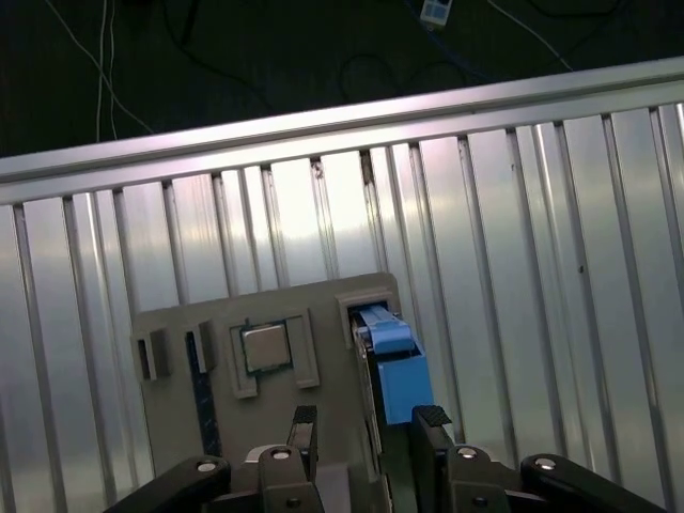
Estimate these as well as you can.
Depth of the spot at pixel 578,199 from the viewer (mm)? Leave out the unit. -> 342
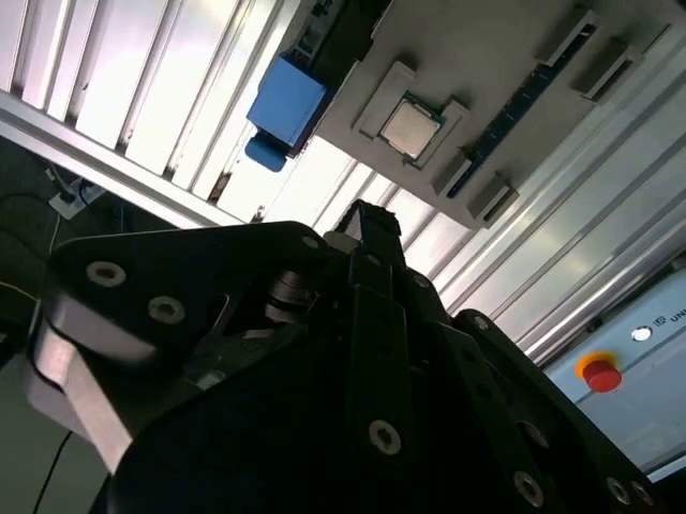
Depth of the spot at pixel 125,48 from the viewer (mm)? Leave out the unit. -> 298
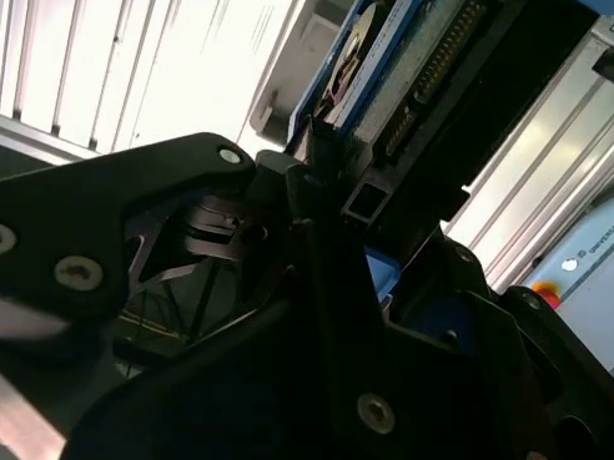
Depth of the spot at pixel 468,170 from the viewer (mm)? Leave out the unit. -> 106
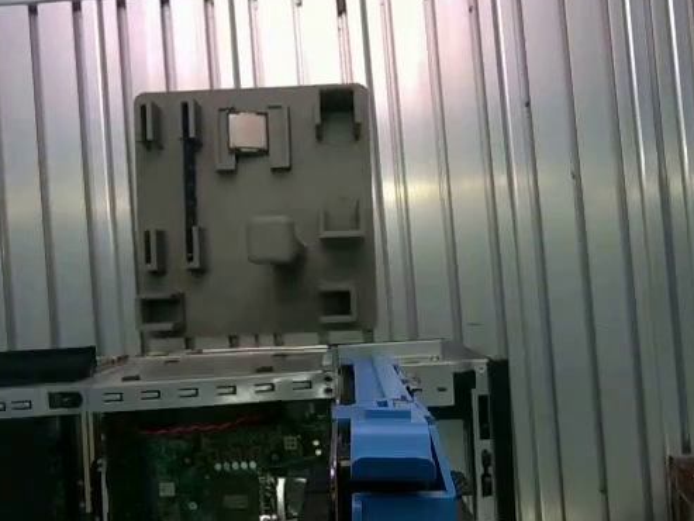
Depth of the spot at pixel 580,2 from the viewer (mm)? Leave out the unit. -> 520
